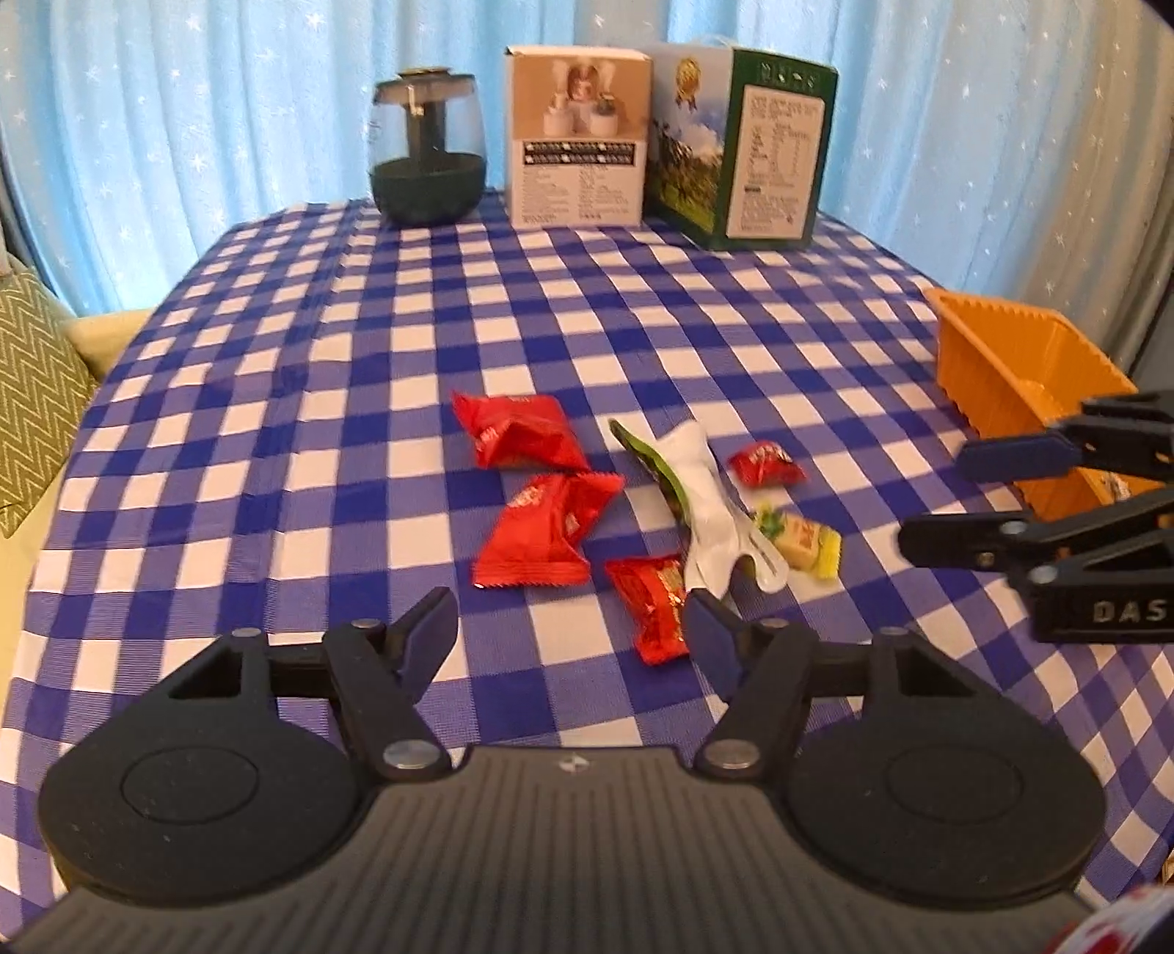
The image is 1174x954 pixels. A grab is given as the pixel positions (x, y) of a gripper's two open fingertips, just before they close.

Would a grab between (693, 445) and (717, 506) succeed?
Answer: No

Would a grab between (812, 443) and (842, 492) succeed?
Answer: No

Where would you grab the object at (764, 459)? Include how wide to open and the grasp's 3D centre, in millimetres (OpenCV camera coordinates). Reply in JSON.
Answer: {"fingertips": [[746, 437], [783, 504]], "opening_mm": 49, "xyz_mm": [100, 2, 274]}

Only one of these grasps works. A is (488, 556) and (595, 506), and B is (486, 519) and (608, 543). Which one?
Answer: B

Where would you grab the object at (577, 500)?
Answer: [[486, 513], [604, 547]]

